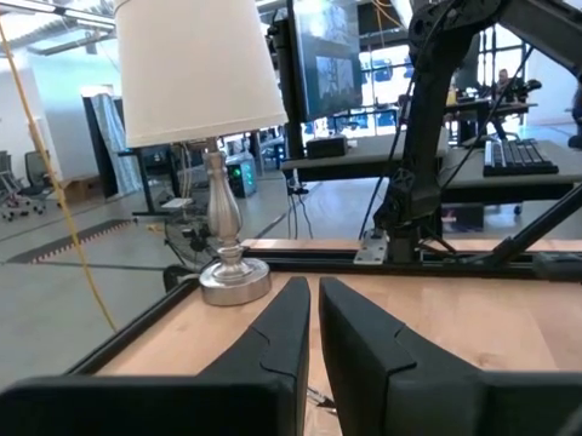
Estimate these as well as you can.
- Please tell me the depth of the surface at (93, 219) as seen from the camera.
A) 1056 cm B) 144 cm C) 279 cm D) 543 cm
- D)
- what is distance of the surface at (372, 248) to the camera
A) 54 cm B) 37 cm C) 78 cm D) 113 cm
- C)
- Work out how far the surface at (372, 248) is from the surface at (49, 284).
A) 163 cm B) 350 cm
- B)
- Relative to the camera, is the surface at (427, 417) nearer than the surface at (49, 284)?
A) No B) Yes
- B)
